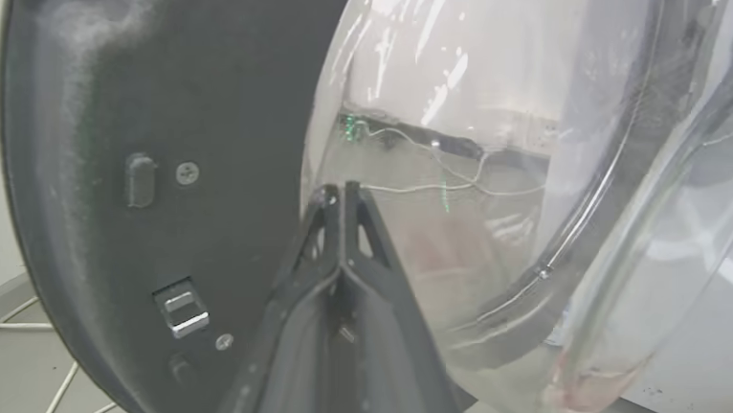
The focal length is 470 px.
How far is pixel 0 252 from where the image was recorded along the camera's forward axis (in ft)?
2.736

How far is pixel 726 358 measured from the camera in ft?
1.755

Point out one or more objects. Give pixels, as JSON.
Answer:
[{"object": "matte black inner panel", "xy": [144, 76]}, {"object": "smooth bulging glass bowl", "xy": [556, 76]}]

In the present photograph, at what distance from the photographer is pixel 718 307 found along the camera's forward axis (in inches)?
20.10

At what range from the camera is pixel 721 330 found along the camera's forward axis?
52.2cm

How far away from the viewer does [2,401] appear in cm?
69.1

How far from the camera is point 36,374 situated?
0.731 meters
